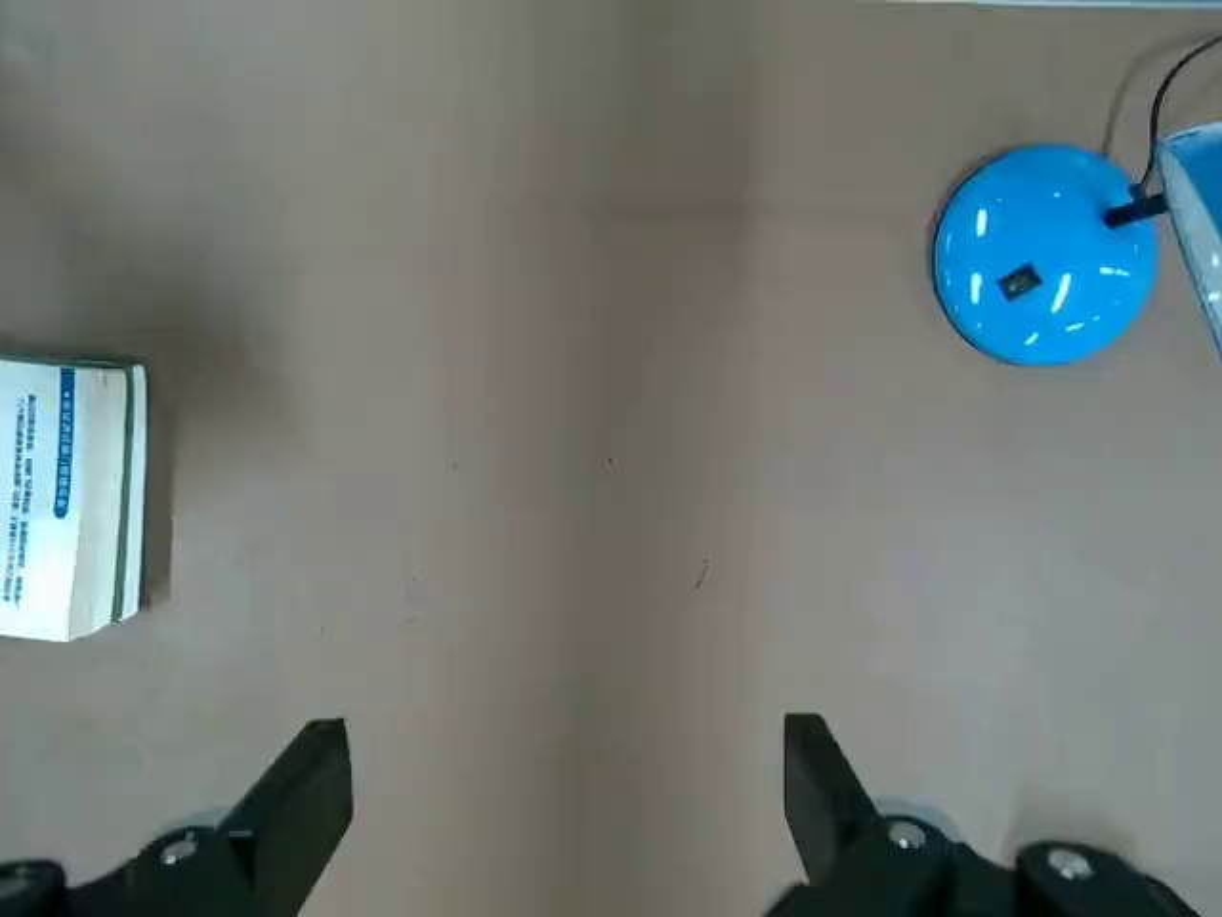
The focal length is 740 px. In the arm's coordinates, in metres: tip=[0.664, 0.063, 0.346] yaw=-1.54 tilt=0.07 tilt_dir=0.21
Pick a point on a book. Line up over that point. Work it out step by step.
Book: pixel (73, 415)
Where the gripper would land: (609, 520)
Offset right in the image ≈ -0.323 m
Offset up in the image ≈ 0.074 m
Image right, in the arm's axes = (cos(yaw), sin(yaw)) = (cos(-1.54), sin(-1.54)) = (0.031, -1.000)
Image up, in the arm's axes = (-sin(yaw), cos(yaw)) = (1.000, 0.031)
Move = offset right × image right + offset up × image up = -0.323 × (0.031, -1.000) + 0.074 × (1.000, 0.031) = (0.064, 0.325) m
Target = tip + move = (0.664, 0.063) + (0.064, 0.325) = (0.728, 0.388) m
Distance to move = √(0.064² + 0.325²) = 0.331 m
Lined up to begin with (within 0.02 m)? 0.331 ≥ 0.02, so no
